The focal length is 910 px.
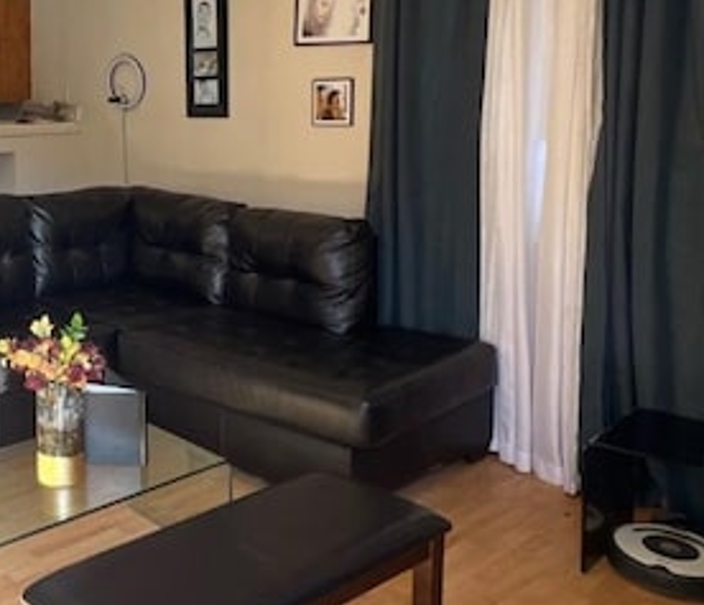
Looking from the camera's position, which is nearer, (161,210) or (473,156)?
(473,156)

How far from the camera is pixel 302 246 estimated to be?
12.5ft

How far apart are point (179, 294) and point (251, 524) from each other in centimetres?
226

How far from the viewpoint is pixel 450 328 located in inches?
149

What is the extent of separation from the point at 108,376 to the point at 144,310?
38 centimetres

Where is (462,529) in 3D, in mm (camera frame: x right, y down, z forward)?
(357, 743, 3239)

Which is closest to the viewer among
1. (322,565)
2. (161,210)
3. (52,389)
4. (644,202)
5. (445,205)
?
(322,565)

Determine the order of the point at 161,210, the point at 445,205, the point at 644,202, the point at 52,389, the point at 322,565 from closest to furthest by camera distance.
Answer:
the point at 322,565
the point at 52,389
the point at 644,202
the point at 445,205
the point at 161,210

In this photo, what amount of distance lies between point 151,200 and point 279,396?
5.37ft

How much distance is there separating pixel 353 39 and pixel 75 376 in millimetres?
2174

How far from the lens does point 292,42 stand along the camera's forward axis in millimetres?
4245

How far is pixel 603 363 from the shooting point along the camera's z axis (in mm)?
3355

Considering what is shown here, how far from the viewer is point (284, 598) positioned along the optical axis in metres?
1.89

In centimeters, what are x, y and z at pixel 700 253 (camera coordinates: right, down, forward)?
(111, -17, 309)

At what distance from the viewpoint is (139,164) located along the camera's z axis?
523 centimetres

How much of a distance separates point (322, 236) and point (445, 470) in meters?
1.03

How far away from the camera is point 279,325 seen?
12.6 ft

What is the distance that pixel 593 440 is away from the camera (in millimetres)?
3133

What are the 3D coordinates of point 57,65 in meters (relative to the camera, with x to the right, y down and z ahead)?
(-1.91, -1.53, 5.61)

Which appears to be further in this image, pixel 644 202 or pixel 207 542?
pixel 644 202

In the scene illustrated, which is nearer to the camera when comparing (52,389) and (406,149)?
(52,389)

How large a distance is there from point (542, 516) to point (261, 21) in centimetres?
257

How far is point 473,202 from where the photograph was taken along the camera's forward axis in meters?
3.65
